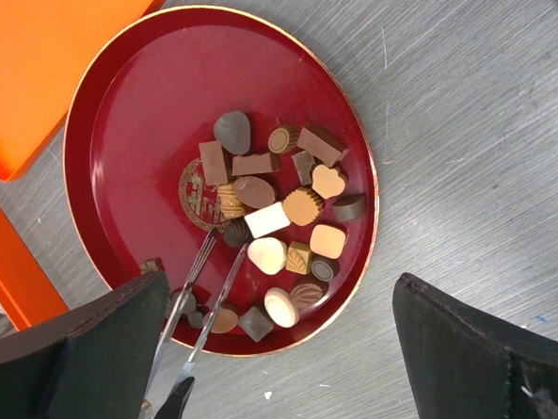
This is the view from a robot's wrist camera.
Input: How far left or right should I steer the arm to line up with the chocolate at (255, 192)?
Output: About 2.1 cm to the left.
Input: How far must the end effector move forward until its tips are level with the chocolate at (255, 192)?
Output: Around 15.7 cm forward.
Input: Verify: TCP axis passes within 4 cm of the red dish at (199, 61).
Output: no
